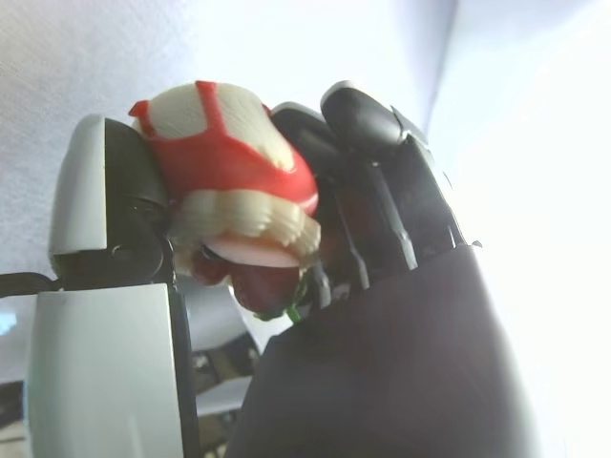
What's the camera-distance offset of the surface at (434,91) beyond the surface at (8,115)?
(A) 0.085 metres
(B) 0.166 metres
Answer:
B
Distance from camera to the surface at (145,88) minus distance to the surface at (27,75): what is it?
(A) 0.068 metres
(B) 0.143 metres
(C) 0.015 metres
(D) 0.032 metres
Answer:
D
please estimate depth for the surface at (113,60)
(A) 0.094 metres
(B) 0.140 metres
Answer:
B
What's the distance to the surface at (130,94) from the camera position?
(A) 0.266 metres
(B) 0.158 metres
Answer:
B
